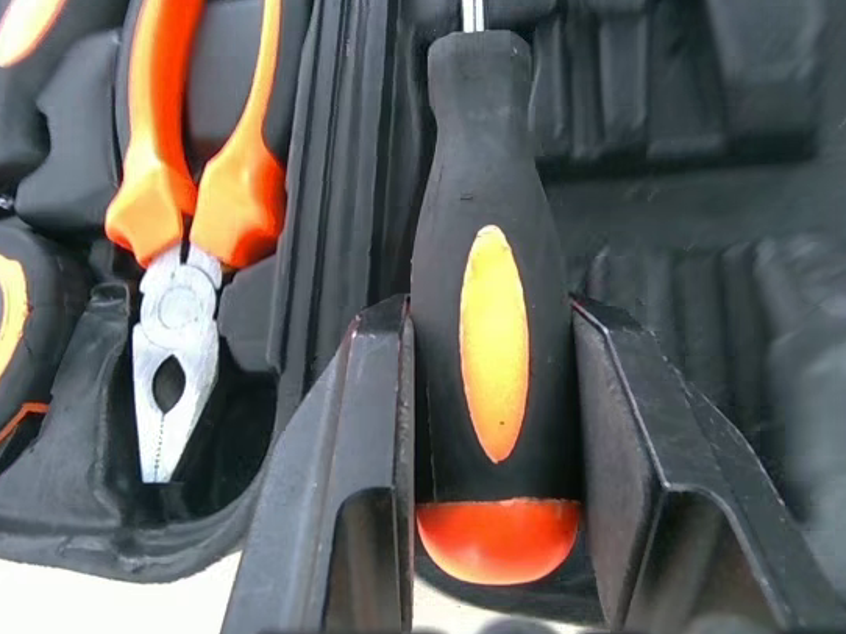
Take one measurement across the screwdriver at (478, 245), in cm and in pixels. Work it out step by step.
True span ~ 2.0 cm
Endpoints: (413, 247), (559, 243)
Apparent span = sqrt((559 - 413)**2 + (247 - 243)**2) = 146 px
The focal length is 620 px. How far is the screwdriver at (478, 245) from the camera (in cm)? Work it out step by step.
Depth = focal length * true span / apparent span = 620 * 2.0 / 146 = 8.5 cm
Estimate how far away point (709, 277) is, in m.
0.114
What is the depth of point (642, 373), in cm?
6.7
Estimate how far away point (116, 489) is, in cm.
12.5
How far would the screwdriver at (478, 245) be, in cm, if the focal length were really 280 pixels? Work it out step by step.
Depth = focal length * true span / apparent span = 280 * 2.0 / 146 = 3.8 cm
